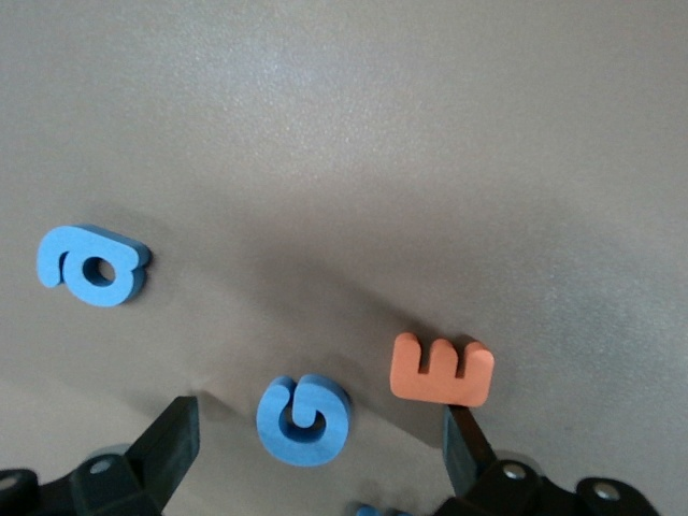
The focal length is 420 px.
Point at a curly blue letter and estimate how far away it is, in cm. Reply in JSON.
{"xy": [303, 418], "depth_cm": 14.2}
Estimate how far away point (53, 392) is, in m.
0.153
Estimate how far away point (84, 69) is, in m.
0.131
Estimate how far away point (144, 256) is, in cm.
13.8
